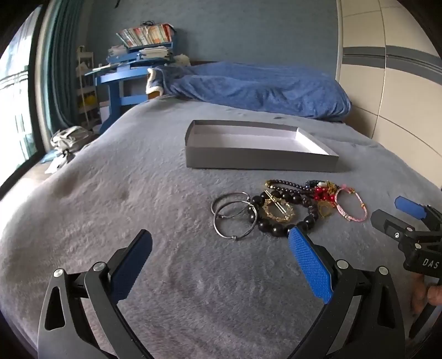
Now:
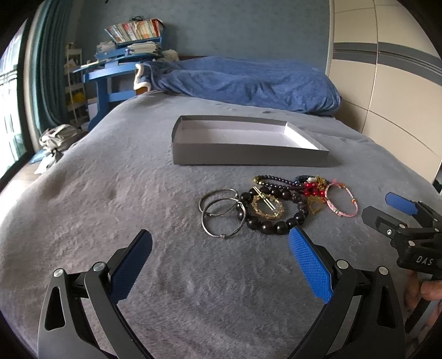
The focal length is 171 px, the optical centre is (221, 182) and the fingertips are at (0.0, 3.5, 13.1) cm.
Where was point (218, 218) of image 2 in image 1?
[229, 220]
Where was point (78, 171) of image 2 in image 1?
[90, 172]
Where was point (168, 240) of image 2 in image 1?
[180, 240]
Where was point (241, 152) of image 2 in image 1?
[252, 156]
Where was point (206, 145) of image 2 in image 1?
[218, 149]
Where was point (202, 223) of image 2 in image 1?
[214, 224]
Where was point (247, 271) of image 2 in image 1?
[257, 272]
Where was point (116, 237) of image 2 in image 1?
[128, 236]
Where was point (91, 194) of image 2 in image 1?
[102, 195]
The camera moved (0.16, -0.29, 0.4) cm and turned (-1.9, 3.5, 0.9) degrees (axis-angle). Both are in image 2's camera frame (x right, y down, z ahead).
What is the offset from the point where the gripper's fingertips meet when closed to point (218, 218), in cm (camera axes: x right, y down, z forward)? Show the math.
Match in image 1: (229, 220)
Lens distortion: small
Corrected for the turn = (229, 220) rotated by (1.9, -3.5, -0.9) degrees = (219, 214)
Parallax in y = 214 - 218 = -4 px, too small to triangulate
Estimated depth ≈ 17.7 cm
Right of the camera = (x - centre x) * depth / focal length = (218 - 221) * 17.7 / 171 = -0.3 cm
Down from the camera = (y - centre y) * depth / focal length = (218 - 182) * 17.7 / 171 = 3.7 cm
From the fingertips = (right, down, depth) - fingertips = (-0.3, 3.7, 17.7) - (0.0, 3.5, 13.1) = (-0.3, 0.2, 4.6) cm
Would the fingertips close on that exact spot? no
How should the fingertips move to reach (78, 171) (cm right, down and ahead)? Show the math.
Match in image 1: (90, 172)
Lens distortion: too large to triangulate
Estimated depth ≈ 20.8 cm
Right of the camera ≈ -23.7 cm
Down from the camera ≈ -1.8 cm
From the fingertips = (right, down, depth) - fingertips = (-23.7, -1.8, 20.8) - (0.0, 3.5, 13.1) = (-23.7, -5.3, 7.7) cm
Would the fingertips close on that exact spot? no
